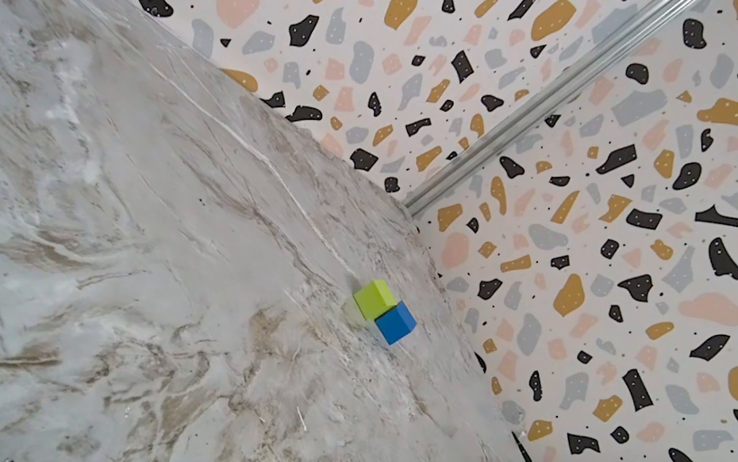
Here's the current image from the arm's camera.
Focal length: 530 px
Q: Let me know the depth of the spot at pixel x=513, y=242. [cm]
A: Roughly 91.6 cm from the viewpoint.
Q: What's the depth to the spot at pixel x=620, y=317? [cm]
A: Estimated at 80.5 cm.
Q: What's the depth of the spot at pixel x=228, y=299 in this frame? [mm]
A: The spot at pixel x=228, y=299 sits about 384 mm away.
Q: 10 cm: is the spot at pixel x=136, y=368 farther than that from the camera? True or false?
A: True
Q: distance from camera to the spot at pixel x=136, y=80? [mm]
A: Roughly 454 mm.
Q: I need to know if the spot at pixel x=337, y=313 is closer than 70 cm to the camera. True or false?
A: True
